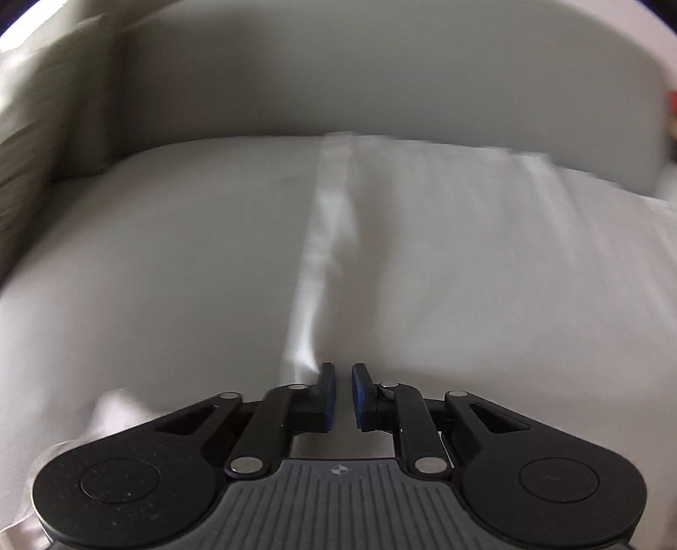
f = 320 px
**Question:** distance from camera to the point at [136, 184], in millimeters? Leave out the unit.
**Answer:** 289

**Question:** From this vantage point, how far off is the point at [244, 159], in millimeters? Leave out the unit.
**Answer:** 290

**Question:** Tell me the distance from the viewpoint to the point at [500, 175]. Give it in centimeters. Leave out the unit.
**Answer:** 25.5

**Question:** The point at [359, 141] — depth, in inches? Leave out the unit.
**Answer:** 11.8

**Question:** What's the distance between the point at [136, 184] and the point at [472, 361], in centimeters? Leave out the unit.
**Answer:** 37.4

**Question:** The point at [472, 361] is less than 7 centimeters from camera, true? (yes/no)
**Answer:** no

